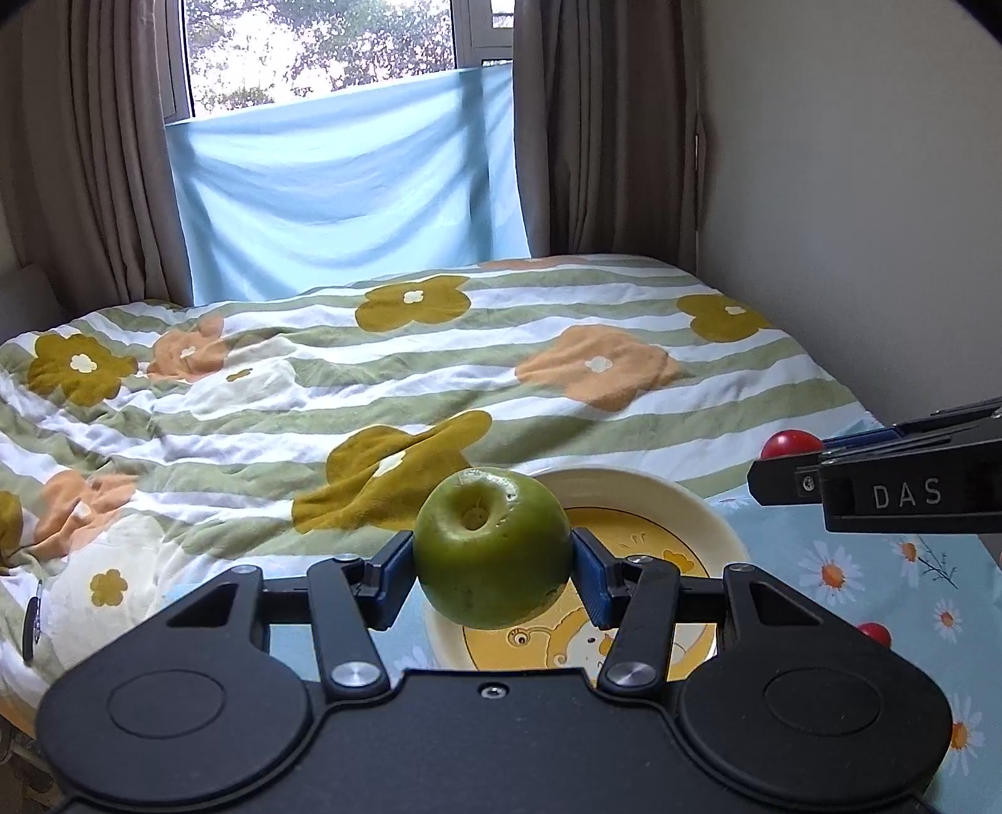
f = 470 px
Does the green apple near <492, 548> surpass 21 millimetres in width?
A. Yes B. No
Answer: A
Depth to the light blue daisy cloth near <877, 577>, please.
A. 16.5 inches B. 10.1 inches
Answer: B
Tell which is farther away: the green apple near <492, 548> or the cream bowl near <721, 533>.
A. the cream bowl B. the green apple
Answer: A
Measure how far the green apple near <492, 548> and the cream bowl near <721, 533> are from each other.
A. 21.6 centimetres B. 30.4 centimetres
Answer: A
